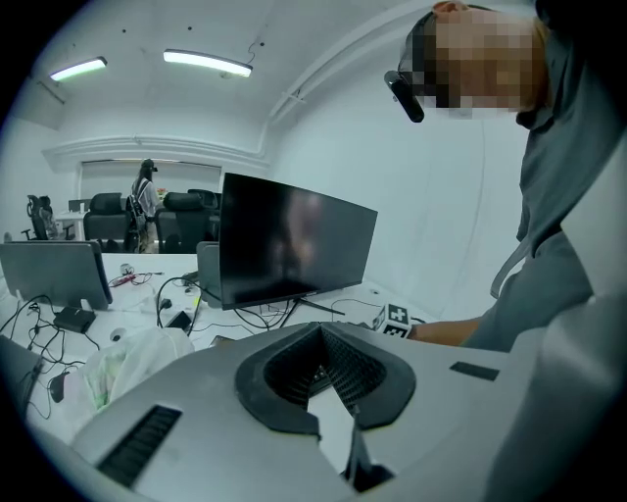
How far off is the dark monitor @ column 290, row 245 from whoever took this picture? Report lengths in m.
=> 0.44 metres
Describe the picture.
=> A fisheye view of a white-walled office shows desks with screens and tangled cables, black chairs, a person leaning in at the right with a blurred face, and another person standing in the background.
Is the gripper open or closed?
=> I can't tell for certain, as the gripper's jaws aren't clearly visible.
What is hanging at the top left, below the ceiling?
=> Those are long, bright light fixtures.
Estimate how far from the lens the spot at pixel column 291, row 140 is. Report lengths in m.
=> 2.23 metres
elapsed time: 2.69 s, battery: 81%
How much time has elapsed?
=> The elapsed time is 2.69 s.
